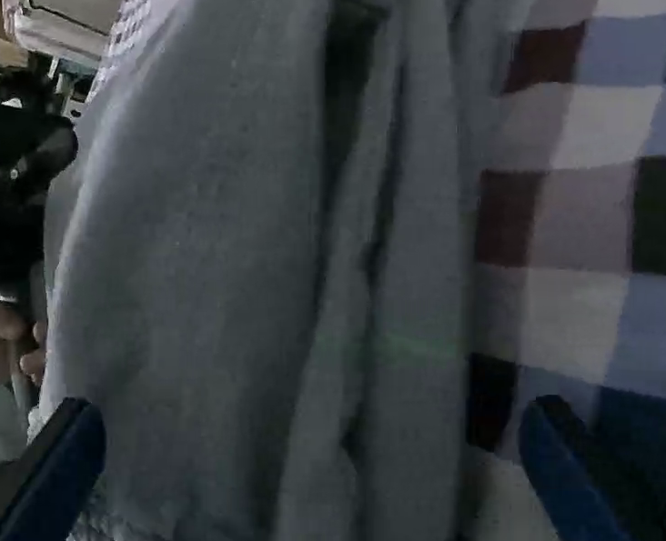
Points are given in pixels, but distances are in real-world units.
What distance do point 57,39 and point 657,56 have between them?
1.667 metres

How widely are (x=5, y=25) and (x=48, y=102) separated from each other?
356 mm

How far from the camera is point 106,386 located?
13.0 cm

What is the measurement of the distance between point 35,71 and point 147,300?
2025 millimetres

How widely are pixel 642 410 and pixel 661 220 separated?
0.133 feet

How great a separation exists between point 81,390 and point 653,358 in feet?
0.436

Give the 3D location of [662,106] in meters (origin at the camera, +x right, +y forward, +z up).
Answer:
(0.077, 0.110, 0.037)

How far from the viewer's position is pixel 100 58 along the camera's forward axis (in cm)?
148.4

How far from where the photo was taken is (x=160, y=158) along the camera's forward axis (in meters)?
0.133

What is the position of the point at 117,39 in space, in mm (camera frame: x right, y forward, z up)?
(-420, 981, 451)

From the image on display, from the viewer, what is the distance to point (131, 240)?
13.3 cm

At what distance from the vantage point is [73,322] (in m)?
0.131

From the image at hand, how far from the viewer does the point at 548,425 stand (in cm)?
10.0

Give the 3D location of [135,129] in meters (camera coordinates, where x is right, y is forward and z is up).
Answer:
(-0.050, 0.133, 0.035)

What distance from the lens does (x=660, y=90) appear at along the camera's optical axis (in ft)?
0.365

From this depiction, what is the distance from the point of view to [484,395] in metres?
0.139

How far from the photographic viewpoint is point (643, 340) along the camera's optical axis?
0.106 m
